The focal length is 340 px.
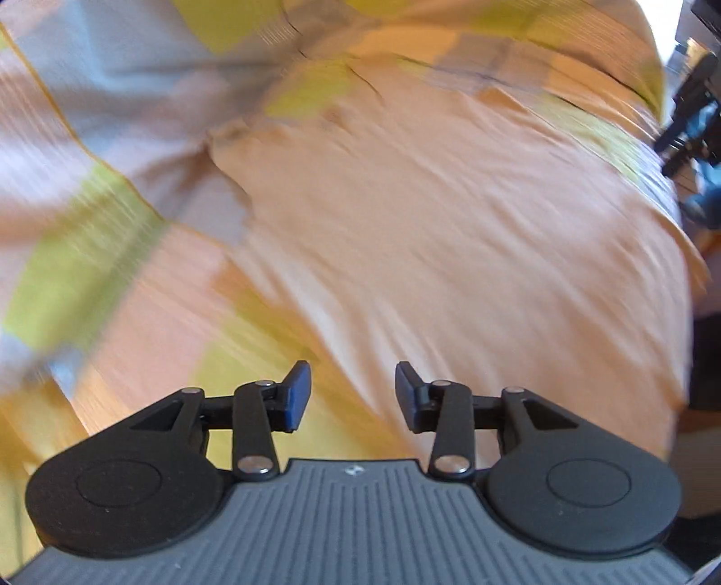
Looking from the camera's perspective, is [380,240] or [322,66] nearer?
[380,240]

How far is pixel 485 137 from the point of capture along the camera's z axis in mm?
292

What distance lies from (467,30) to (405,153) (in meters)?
0.355

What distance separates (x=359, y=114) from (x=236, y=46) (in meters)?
0.184

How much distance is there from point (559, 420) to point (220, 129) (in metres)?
0.405

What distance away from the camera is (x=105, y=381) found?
24.3 centimetres

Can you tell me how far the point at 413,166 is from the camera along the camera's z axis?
0.936 ft

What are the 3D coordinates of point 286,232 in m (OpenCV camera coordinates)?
(-0.055, -0.050, 0.270)

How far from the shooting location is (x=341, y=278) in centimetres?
24.2

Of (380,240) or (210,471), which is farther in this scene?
(380,240)

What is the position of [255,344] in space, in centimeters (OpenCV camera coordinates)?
(-7.1, 3.7, 23.5)

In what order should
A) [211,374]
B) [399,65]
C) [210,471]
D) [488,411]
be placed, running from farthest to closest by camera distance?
1. [399,65]
2. [211,374]
3. [488,411]
4. [210,471]

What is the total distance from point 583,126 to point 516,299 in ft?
0.855

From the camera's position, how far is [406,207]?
265 millimetres

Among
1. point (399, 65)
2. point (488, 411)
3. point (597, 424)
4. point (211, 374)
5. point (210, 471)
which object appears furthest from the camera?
point (399, 65)

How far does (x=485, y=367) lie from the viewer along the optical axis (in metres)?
0.201

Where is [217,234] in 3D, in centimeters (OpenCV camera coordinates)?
(-12.5, -5.4, 28.8)

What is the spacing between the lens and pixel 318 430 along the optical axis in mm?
204

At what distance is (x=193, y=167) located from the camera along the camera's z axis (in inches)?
12.69

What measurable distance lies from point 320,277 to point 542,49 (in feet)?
1.676

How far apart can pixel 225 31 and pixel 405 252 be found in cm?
34.4

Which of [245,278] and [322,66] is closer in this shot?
[245,278]

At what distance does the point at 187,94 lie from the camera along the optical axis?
284 millimetres
